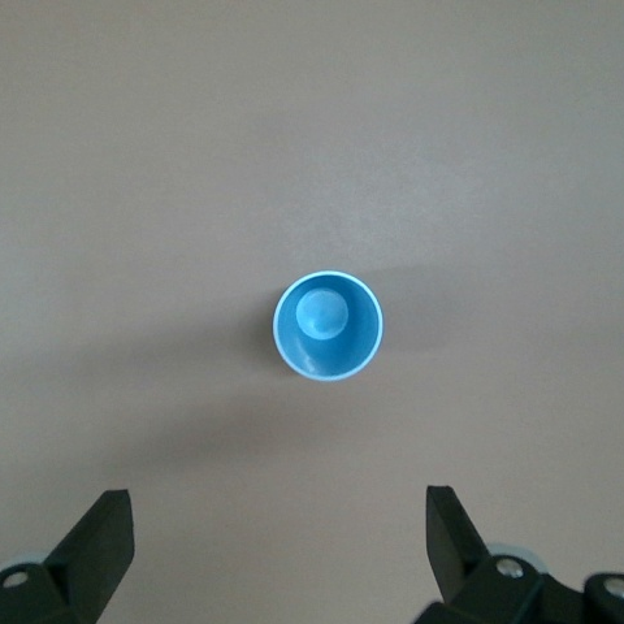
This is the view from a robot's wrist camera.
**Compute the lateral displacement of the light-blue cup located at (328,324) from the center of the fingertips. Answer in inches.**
Should be 1.1 in right.

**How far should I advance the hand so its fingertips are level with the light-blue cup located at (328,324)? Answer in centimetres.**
I'd say 31.1 cm.

